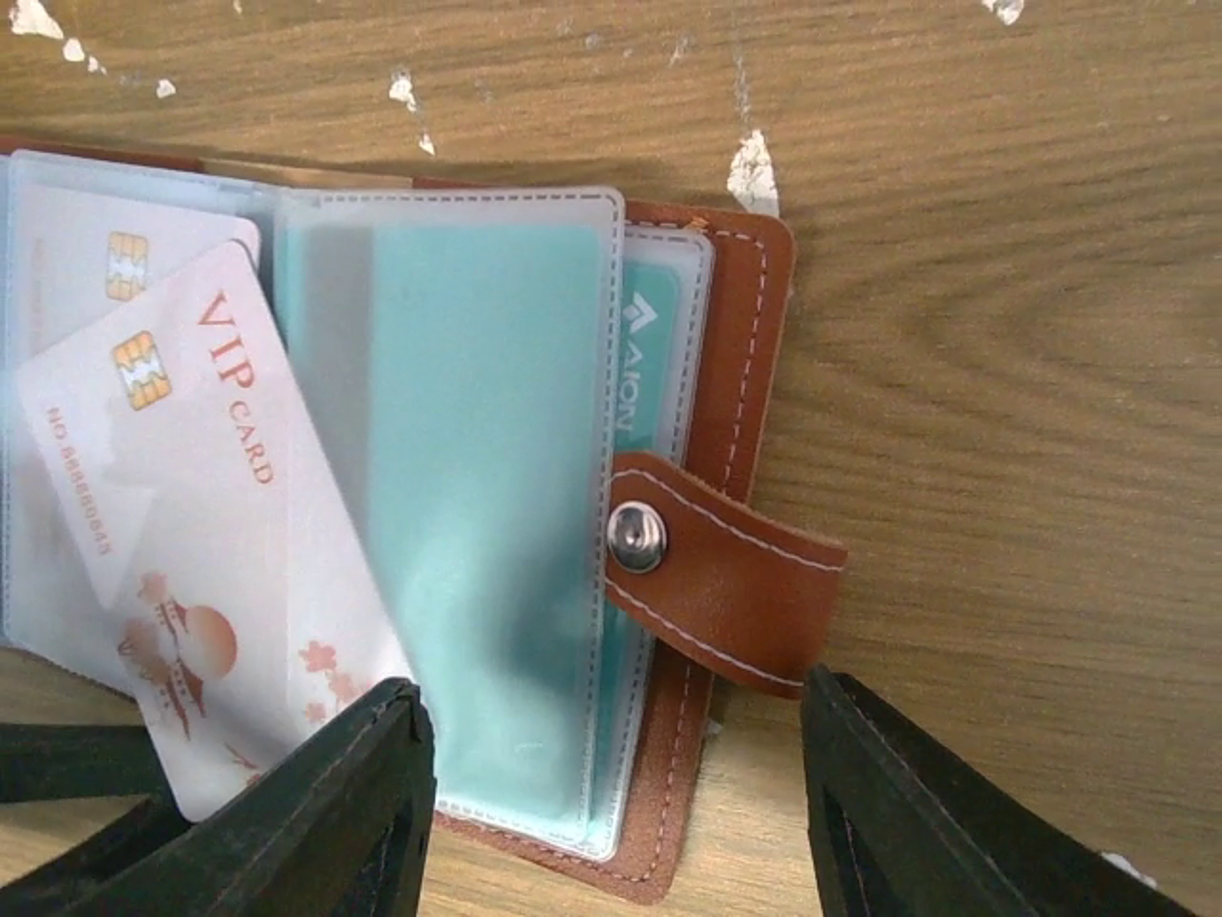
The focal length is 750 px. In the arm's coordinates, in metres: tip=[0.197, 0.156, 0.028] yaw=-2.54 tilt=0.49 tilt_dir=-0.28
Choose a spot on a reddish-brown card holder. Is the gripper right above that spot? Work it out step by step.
Reddish-brown card holder: pixel (736, 287)
Spot straight below the gripper: (638, 691)
Gap right in the picture ≈ 0.012 m
Gap up in the picture ≈ 0.055 m
Picture right, in the arm's axes = (cos(yaw), sin(yaw)) = (cos(-2.54), sin(-2.54)) = (-0.824, -0.566)
Picture up, in the arm's axes = (-sin(yaw), cos(yaw)) = (0.566, -0.824)
Move = gap right × picture right + gap up × picture up = 0.012 × (-0.824, -0.566) + 0.055 × (0.566, -0.824) = (0.021, -0.052) m
Goal = tip + move = (0.197, 0.156) + (0.021, -0.052) = (0.218, 0.104) m
Distance to move = √(0.021² + (-0.052)²) = 0.056 m
Lined up (within 0.02 m)? 0.056 ≥ 0.02, so no
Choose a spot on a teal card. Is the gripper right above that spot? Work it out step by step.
Teal card: pixel (648, 365)
Spot straight below the gripper: (638, 691)
Gap right in the picture ≈ 0.002 m
Gap up in the picture ≈ 0.045 m
Picture right, in the arm's axes = (cos(yaw), sin(yaw)) = (cos(-2.54), sin(-2.54)) = (-0.824, -0.566)
Picture up, in the arm's axes = (-sin(yaw), cos(yaw)) = (0.566, -0.824)
Move = gap right × picture right + gap up × picture up = 0.002 × (-0.824, -0.566) + 0.045 × (0.566, -0.824) = (0.024, -0.038) m
Goal = tip + move = (0.197, 0.156) + (0.024, -0.038) = (0.221, 0.118) m
Distance to move = √(0.024² + (-0.038)²) = 0.045 m
Lined up (within 0.02 m)? 0.045 ≥ 0.02, so no
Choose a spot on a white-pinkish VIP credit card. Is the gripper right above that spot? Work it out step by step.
White-pinkish VIP credit card: pixel (212, 518)
Spot straight below the gripper: (638, 691)
Gap right in the picture ≈ -0.070 m
Gap up in the picture ≈ 0.021 m
Picture right, in the arm's axes = (cos(yaw), sin(yaw)) = (cos(-2.54), sin(-2.54)) = (-0.824, -0.566)
Picture up, in the arm's axes = (-sin(yaw), cos(yaw)) = (0.566, -0.824)
Move = gap right × picture right + gap up × picture up = -0.070 × (-0.824, -0.566) + 0.021 × (0.566, -0.824) = (0.070, 0.022) m
Goal = tip + move = (0.197, 0.156) + (0.070, 0.022) = (0.267, 0.178) m
Distance to move = √(0.070² + 0.022²) = 0.073 m
Lined up (within 0.02 m)? 0.073 ≥ 0.02, so no
